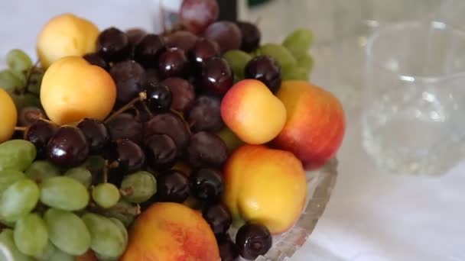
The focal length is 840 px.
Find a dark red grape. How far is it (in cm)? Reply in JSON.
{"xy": [127, 81], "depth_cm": 62.0}
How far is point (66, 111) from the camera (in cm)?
59.1
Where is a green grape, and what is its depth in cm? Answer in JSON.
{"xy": [64, 193], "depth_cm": 51.2}
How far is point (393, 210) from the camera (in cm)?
71.4
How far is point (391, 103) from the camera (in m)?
0.803
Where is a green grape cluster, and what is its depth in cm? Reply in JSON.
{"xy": [281, 53], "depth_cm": 69.8}
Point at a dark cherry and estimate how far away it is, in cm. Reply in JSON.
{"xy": [67, 147], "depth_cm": 53.6}
